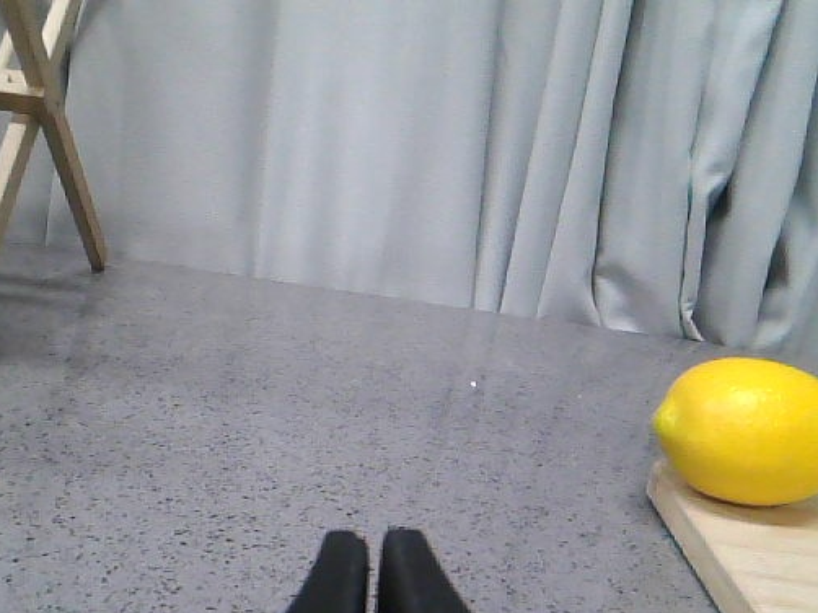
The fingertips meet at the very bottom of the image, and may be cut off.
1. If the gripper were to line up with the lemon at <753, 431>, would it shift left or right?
Right.
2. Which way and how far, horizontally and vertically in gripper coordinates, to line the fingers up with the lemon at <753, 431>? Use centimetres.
15.9 centimetres right, 7.3 centimetres down.
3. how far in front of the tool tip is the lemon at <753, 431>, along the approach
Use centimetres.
20.2 centimetres.
